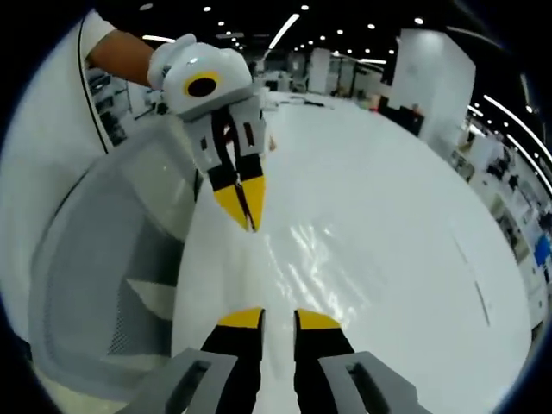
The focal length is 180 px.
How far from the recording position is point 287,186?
0.361 m

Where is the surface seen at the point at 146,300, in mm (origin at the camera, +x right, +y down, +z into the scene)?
(-178, 110, 185)

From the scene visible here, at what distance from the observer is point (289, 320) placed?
19.2 cm

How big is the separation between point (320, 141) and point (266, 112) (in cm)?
39.6

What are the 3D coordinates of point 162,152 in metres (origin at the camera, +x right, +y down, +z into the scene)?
(-0.237, -0.142, 0.307)

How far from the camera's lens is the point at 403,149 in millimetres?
630

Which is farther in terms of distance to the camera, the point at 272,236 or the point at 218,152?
the point at 272,236

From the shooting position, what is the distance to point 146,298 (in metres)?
0.187

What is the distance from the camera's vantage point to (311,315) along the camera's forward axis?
94 millimetres

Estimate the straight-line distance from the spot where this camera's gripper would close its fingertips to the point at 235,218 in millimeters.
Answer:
90

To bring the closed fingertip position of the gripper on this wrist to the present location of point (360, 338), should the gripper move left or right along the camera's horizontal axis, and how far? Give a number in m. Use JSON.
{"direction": "right", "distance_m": 0.091}

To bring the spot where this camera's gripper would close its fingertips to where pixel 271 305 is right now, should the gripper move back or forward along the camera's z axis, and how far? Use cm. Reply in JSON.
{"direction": "forward", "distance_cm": 7.7}

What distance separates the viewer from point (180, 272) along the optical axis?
222 mm

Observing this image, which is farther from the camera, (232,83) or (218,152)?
(218,152)

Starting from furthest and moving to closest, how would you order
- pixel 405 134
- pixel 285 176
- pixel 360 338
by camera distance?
pixel 405 134, pixel 285 176, pixel 360 338

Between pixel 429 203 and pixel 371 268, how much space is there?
0.325 m

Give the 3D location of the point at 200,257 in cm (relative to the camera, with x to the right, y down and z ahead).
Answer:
(-10.9, 5.3, 24.1)

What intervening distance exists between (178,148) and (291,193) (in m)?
0.274

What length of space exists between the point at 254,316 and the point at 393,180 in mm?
501

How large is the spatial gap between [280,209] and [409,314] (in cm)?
27.6

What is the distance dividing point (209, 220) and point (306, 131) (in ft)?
1.650

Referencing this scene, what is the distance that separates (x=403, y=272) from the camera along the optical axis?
237 mm

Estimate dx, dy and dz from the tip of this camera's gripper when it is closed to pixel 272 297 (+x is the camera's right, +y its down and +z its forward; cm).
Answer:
(-1.7, 3.9, 8.4)

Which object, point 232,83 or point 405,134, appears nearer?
point 232,83

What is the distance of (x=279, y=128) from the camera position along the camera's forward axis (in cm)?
60.8

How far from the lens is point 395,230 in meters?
0.298

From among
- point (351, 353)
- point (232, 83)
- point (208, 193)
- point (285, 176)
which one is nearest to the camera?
point (351, 353)
